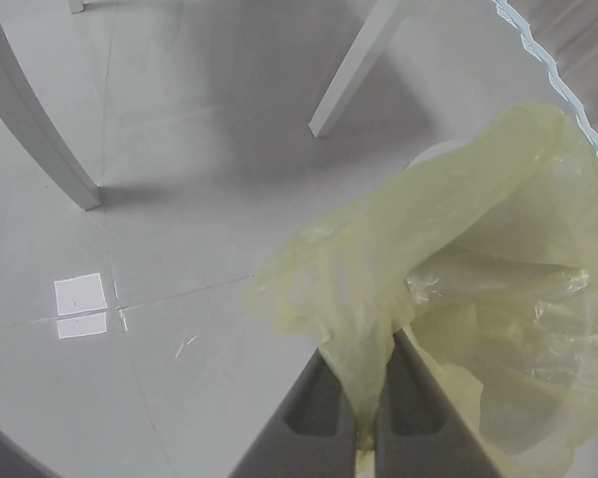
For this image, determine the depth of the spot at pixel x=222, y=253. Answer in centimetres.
Around 37.6cm.
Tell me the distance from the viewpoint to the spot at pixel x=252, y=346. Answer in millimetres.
Around 360mm.
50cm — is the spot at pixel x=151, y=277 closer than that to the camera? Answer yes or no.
Yes.
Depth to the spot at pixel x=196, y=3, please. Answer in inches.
Around 17.7in.
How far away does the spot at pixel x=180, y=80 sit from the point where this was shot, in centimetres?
Around 40.9cm.
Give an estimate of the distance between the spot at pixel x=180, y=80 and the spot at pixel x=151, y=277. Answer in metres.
Around 0.288m.
